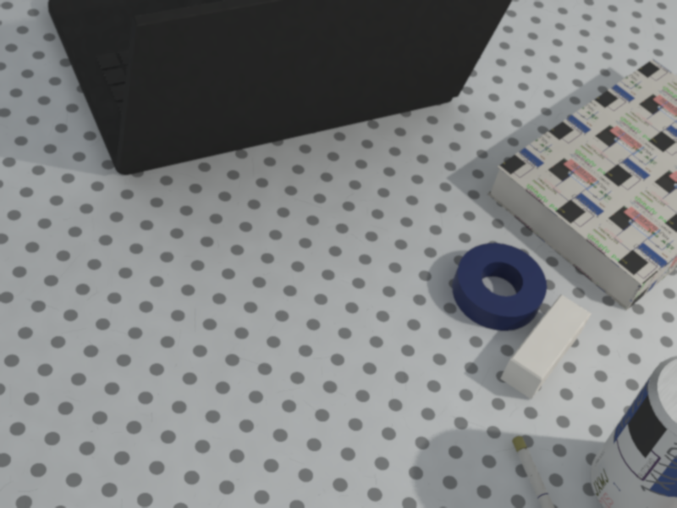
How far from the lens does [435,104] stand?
3.276 feet

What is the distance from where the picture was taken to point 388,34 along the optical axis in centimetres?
86.1

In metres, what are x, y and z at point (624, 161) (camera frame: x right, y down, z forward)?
(0.233, -0.076, 0.946)

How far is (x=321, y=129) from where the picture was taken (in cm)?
96.0

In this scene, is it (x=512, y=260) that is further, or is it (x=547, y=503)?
(x=512, y=260)

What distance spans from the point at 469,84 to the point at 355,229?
205 millimetres

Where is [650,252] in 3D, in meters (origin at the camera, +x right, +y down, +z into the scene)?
(0.239, -0.001, 0.889)

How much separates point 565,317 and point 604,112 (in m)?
0.22

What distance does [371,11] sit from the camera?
82.3cm

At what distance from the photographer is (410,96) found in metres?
0.97

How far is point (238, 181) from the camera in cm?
91.7

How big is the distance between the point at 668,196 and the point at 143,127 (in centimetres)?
41.8

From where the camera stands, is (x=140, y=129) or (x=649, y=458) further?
(x=140, y=129)

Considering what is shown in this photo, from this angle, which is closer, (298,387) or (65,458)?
(65,458)

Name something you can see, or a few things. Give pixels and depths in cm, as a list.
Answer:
- book [605,185]: 92.5 cm

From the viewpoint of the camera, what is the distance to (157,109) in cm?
83.2

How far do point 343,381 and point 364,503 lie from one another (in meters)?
0.09

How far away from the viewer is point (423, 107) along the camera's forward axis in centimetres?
99.4
